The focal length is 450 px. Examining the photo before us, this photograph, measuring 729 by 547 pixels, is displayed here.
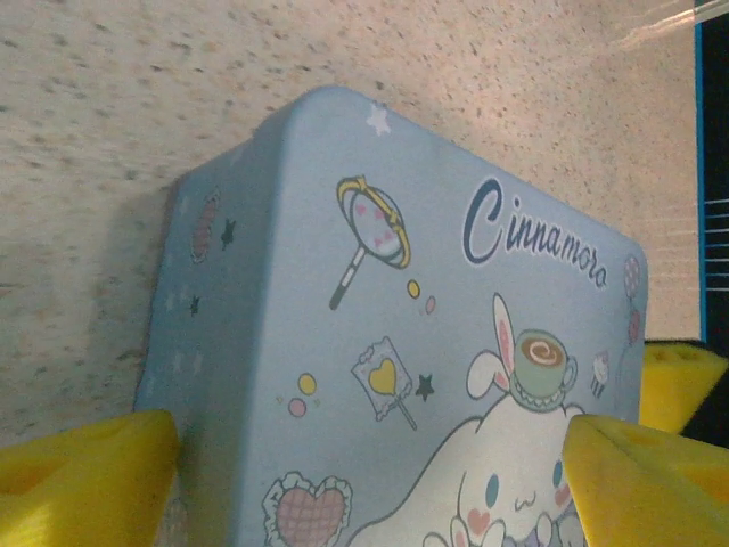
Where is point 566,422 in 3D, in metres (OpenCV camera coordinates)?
(0.062, 0.046, 0.136)

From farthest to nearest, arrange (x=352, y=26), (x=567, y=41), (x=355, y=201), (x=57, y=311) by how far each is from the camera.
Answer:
(x=567, y=41) > (x=352, y=26) > (x=57, y=311) > (x=355, y=201)

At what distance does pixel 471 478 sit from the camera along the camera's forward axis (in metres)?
0.105

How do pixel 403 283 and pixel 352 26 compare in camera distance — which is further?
pixel 352 26

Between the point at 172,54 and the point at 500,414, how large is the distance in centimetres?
14.1

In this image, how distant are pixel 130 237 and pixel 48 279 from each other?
0.023 m

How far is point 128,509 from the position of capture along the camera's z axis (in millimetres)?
76

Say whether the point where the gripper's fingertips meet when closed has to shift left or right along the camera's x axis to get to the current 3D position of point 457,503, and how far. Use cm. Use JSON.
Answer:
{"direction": "right", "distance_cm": 2.0}

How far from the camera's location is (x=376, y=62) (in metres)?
0.189

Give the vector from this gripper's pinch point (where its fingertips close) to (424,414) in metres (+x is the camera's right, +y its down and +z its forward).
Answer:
(0.012, -0.004, 0.002)

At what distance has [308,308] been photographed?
7.8cm

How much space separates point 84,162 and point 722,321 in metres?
0.691

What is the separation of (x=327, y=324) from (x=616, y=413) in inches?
5.23

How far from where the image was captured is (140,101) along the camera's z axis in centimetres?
12.9

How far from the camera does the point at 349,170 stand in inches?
3.31

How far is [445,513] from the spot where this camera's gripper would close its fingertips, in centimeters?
2.7

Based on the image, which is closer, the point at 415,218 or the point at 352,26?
the point at 415,218

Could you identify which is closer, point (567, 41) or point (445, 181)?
point (445, 181)

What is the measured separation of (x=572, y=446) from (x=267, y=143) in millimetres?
86

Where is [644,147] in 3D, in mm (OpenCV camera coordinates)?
(255, -114, 400)

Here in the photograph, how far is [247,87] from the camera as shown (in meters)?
0.151

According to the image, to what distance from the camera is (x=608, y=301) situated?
15.7 centimetres

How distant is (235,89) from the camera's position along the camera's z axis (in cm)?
14.8

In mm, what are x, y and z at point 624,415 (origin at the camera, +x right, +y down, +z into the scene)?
(97, 53, 163)

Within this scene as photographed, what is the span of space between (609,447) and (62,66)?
0.156 meters

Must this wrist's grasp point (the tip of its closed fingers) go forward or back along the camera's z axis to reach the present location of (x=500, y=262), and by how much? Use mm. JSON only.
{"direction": "forward", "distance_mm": 21}

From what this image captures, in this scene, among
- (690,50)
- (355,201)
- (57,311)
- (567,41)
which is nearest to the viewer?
(355,201)
